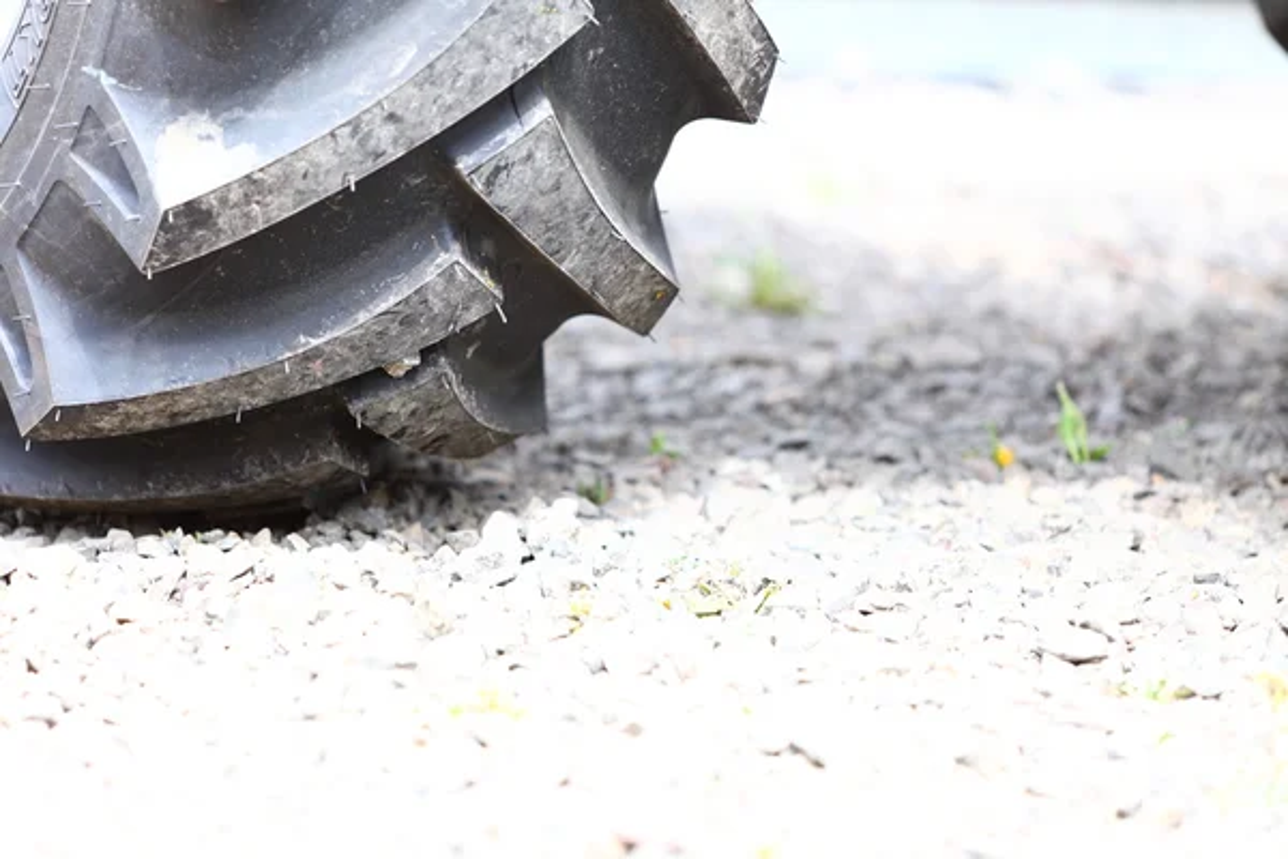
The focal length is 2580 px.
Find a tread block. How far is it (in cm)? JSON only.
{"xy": [243, 308], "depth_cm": 118.8}
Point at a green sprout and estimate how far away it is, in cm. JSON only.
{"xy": [1076, 430], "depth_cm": 157.1}
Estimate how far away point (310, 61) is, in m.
1.147
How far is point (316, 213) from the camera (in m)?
1.165
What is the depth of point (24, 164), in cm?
119.5
